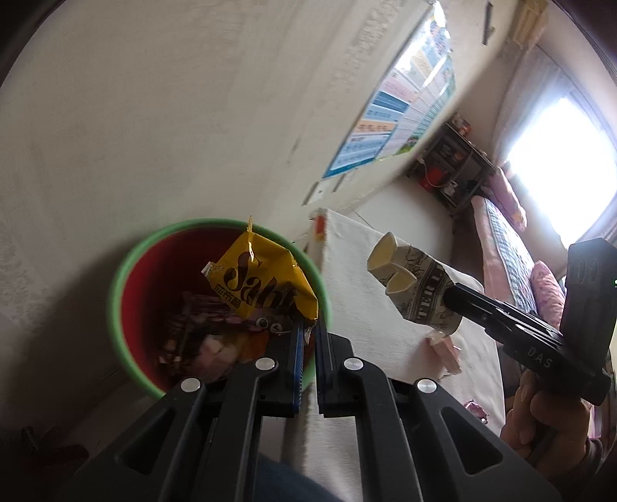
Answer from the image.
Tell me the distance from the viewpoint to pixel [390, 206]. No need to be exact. Pixel [390, 206] sits about 158 centimetres away.
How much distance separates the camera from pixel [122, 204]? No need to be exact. I'd estimate 19 centimetres.
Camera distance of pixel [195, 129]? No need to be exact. Its depth is about 20 centimetres.
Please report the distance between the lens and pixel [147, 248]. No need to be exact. Close to 23 centimetres.
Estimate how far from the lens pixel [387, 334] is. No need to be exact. Somewhere near 33 centimetres.
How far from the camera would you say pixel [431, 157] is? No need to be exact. Approximately 205 centimetres.
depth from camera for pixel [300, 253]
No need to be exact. That's 30 centimetres.
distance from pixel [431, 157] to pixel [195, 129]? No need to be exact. My estimate is 249 centimetres.
